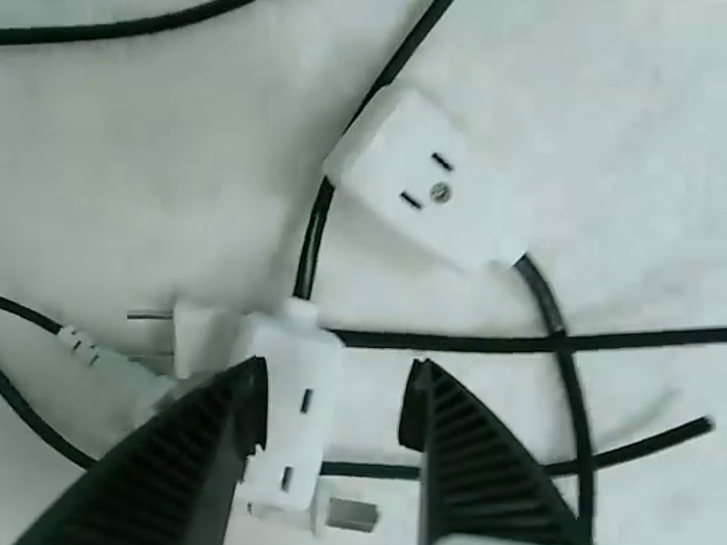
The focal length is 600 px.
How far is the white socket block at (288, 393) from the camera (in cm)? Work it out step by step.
Real size: about 5.6 cm
Edges: (285, 302), (292, 509)
Apparent size = sqrt((292 - 285)^2 + (509 - 302)^2) = 207 px
Distance from the camera = focal length * real size / apparent size = 600 * 5.6 / 207 = 16.2 cm
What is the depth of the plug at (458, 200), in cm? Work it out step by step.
Real size: about 5.4 cm
Edges: (355, 123), (524, 250)
Apparent size = sqrt((524 - 355)^2 + (250 - 123)^2) = 211 px
Distance from the camera = focal length * real size / apparent size = 600 * 5.4 / 211 = 15.4 cm
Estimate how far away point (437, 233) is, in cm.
15.2
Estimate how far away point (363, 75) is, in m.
0.163
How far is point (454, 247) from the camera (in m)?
0.155
